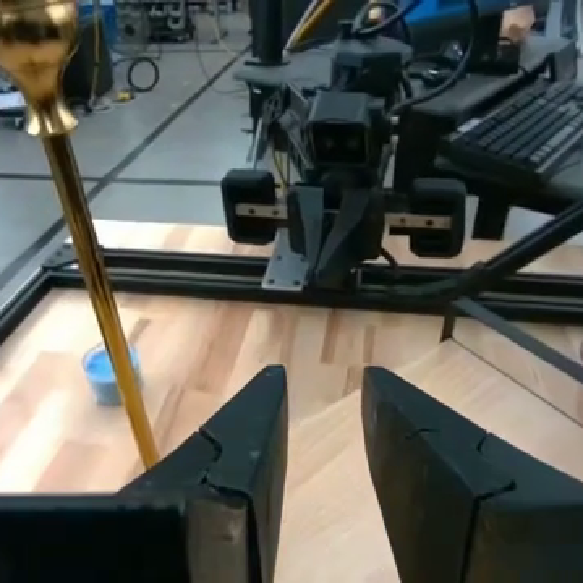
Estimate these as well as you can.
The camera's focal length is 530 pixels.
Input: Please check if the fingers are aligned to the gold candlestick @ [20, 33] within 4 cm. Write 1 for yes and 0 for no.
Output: 0
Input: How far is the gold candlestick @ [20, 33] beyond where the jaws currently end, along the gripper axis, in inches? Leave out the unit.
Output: 0.8
